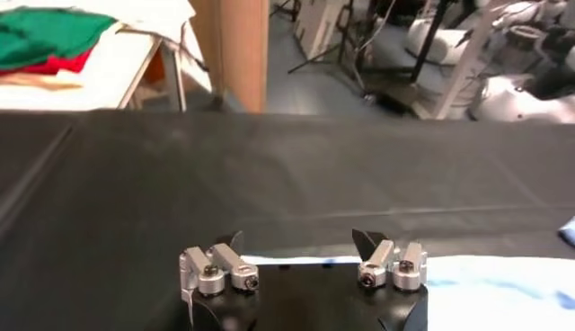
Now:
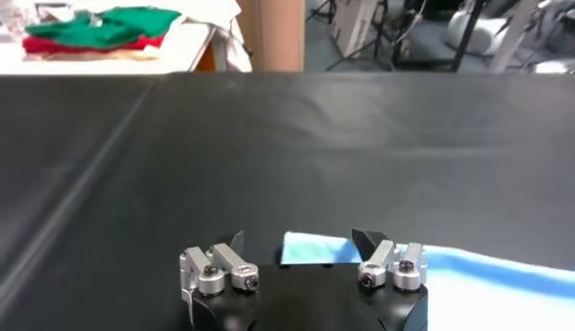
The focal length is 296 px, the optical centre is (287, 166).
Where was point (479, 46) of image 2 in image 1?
[436, 54]
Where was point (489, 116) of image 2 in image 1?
[484, 186]
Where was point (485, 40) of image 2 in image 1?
[442, 49]
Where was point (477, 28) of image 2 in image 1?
[436, 38]
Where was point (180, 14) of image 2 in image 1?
[113, 21]
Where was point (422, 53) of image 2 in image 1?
[384, 59]
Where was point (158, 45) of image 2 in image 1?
[77, 68]
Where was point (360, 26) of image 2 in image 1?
[325, 27]
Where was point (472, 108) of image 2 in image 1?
[464, 174]
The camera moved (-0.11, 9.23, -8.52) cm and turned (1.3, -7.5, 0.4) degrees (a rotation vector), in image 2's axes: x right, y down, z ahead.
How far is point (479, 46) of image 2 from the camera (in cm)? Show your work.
Match in image 1: (436, 54)
Lens distortion: small
With the camera's turn undone = (436, 54) rotated by (-1.3, 7.5, -0.4) degrees = (486, 52)
Disparity in x = 486 - 479 = 7 px, too small to triangulate
Estimated depth: about 242.8 cm
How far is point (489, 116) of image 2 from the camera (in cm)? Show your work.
Match in image 1: (484, 186)
Lens distortion: small
With the camera's turn undone = (484, 186) rotated by (-1.3, 7.5, -0.4) degrees = (546, 194)
Disparity in y = 194 - 116 = 78 px
Pixels from centre = 194 - 166 = 28 px
Depth = (focal length * move down - pixels from centre * move ahead) / disparity = (296 * 9.23 - 28 * (-8.52)) / 78 = (2732.08 - (-238.56)) / 78 = 2970.64 / 78 = 38.1 cm
